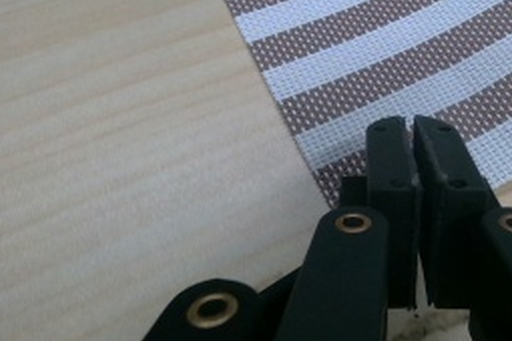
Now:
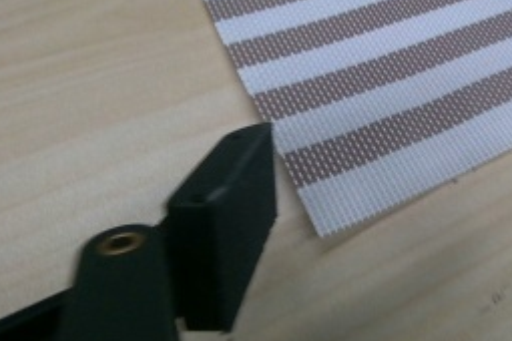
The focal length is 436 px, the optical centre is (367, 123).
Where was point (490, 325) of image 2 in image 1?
hidden
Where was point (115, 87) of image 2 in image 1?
[96, 0]
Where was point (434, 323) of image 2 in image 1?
hidden
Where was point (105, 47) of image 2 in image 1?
out of view
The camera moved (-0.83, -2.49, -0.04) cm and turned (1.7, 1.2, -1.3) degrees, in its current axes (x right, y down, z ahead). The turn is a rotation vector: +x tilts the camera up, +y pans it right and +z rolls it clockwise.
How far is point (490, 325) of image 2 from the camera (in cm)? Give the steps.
Match in image 1: hidden, so can't triangulate
Depth by eye ~ 11.2 cm
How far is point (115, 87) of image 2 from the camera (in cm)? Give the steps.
Match in image 1: (96, 0)
Lens distortion: small
Without the rotation = (96, 0) rotated by (-1.7, -1.2, 1.3) degrees = (88, 6)
Disparity in y = 6 - 87 = -81 px
Pixels from centre = 6 - 123 = -117 px
Depth = (focal length * move down - pixels from centre * move ahead) / disparity = (436 * (-2.49) - (-117) * (-0.04)) / (-81) = (-1085.64 - 4.68) / (-81) = -1090.32 / (-81) = 13.5 cm
